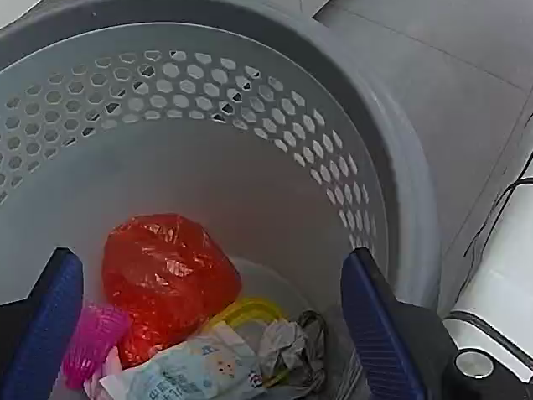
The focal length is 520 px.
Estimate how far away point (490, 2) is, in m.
1.160
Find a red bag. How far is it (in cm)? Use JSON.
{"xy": [167, 274], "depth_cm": 35.7}
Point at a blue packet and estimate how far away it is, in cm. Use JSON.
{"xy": [183, 387], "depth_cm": 31.7}
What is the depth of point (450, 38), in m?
1.108
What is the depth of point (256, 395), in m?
0.352
